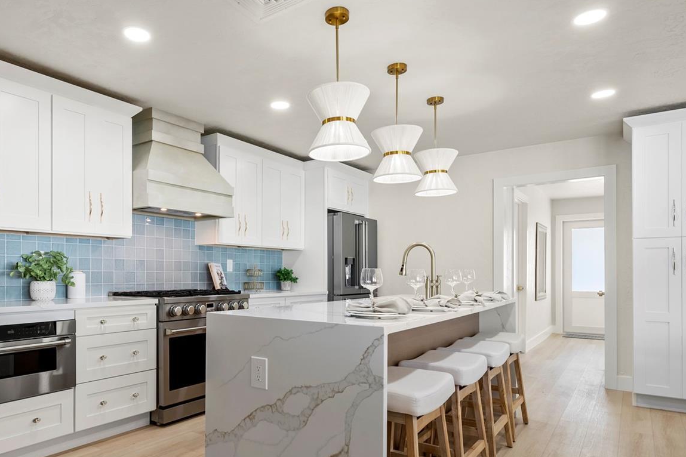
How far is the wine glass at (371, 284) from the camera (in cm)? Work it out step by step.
Opposite edges: (372, 268), (372, 307)
True size ≈ 19.5 cm
Size in pixels = 307 − 268 = 39 px
Focal length ≈ 470 px
Depth = focal length × true size ÷ size in pixels = 470 × 19.5 ÷ 39 = 235.0 cm
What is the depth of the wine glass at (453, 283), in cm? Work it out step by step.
Opposite edges: (457, 269), (452, 296)
True size ≈ 17.7 cm
Size in pixels = √((457 − 452)² + (296 − 269)²) = 27 px
Depth = focal length × true size ÷ size in pixels = 470 × 17.7 ÷ 27 = 308.1 cm
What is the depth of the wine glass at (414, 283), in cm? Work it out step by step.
Opposite edges: (415, 269), (415, 298)
True size ≈ 16.8 cm
Size in pixels = 298 − 269 = 29 px
Depth = focal length × true size ÷ size in pixels = 470 × 16.8 ÷ 29 = 272.3 cm
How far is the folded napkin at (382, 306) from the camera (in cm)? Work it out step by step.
Opposite edges: (346, 308), (411, 305)
True size ≈ 29.1 cm
Size in pixels = √((411 − 346)² + (308 − 305)²) = 65 px
Depth = focal length × true size ÷ size in pixels = 470 × 29.1 ÷ 65 = 210.4 cm
